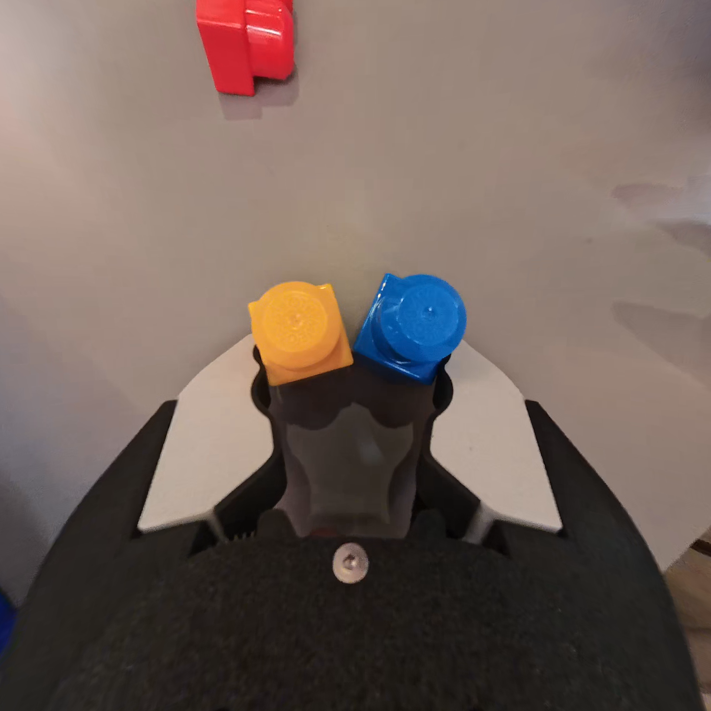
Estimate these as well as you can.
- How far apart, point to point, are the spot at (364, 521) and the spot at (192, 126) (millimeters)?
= 215
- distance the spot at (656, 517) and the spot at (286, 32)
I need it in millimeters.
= 287
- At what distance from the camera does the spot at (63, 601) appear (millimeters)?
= 48
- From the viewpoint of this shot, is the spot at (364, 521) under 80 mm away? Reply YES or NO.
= NO.
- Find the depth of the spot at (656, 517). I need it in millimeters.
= 144
